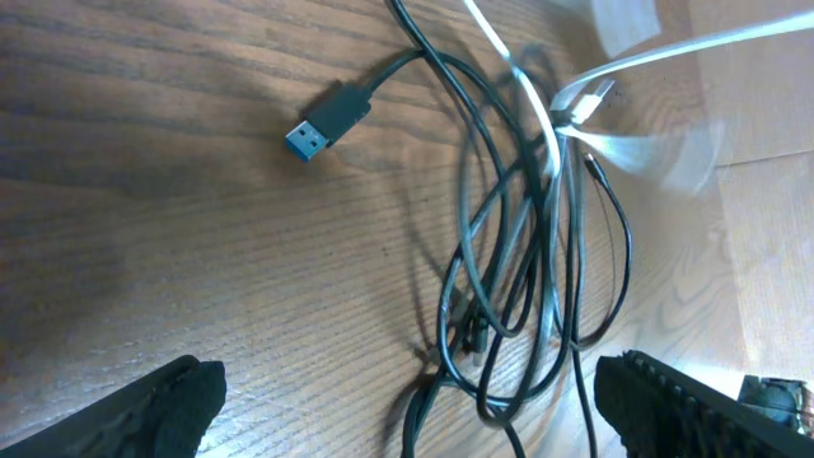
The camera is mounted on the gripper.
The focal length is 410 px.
Query: What planar move lines the claw up with the blue-tipped USB plug @ (344, 108), no forward motion?
Result: 28 millimetres left, 41 millimetres up
Query: how far is the blue-tipped USB plug @ (344, 108) in front of gripper along the direction its pointing
Result: 108 millimetres
